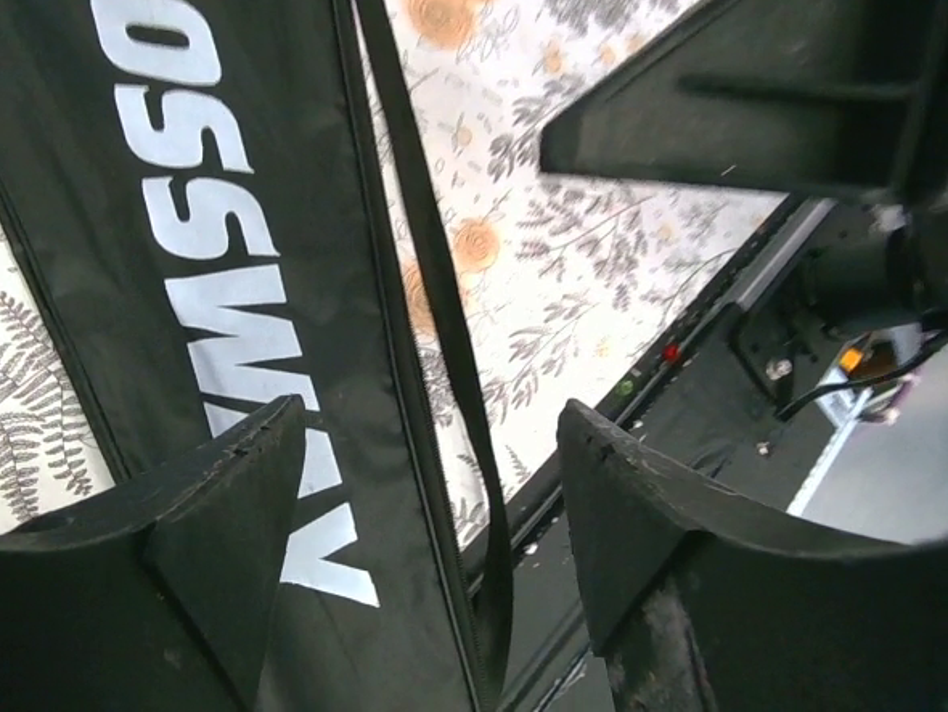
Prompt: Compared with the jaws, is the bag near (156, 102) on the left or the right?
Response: left

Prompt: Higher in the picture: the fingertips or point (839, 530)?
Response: the fingertips

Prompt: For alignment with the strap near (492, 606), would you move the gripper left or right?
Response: right

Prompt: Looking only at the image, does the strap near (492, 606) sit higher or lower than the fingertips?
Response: lower

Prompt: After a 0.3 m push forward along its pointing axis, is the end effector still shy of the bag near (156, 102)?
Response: no

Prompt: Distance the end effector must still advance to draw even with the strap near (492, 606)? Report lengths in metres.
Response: 0.016 m

